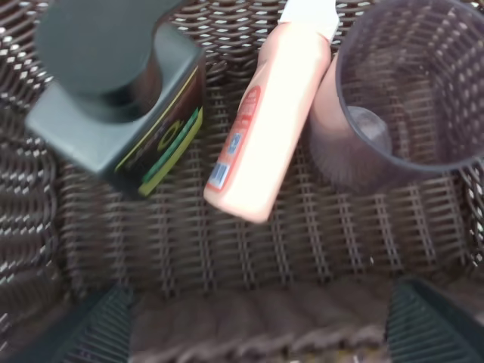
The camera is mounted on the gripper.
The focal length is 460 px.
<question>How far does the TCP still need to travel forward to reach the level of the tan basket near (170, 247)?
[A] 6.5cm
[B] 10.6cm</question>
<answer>B</answer>
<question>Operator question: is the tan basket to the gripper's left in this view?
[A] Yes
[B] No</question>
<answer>A</answer>
